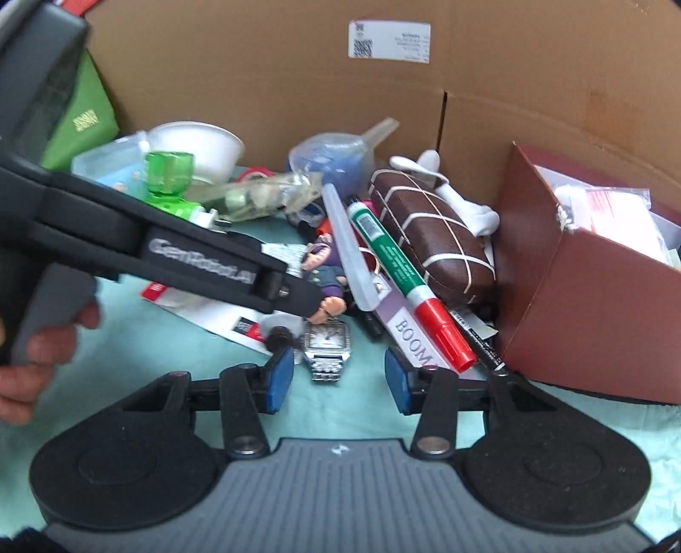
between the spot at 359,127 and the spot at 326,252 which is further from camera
the spot at 359,127
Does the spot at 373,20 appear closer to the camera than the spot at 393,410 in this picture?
no
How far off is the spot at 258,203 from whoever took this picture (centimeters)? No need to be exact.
25 cm
